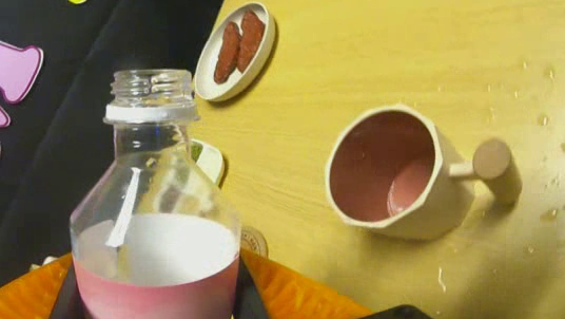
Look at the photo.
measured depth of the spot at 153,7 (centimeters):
71.6
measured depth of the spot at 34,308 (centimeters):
8.2
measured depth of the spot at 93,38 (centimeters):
61.9
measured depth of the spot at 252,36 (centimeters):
56.5
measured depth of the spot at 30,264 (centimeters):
54.3
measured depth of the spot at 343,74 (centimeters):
42.1
